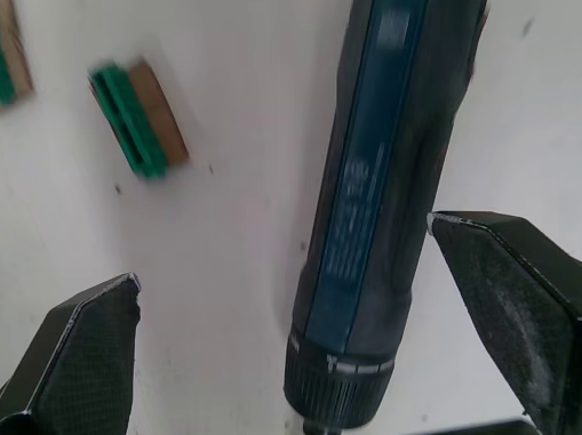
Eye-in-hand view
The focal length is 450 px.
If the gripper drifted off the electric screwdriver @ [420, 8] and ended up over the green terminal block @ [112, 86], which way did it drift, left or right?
left
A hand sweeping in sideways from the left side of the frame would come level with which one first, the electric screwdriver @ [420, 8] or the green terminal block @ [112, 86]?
the green terminal block
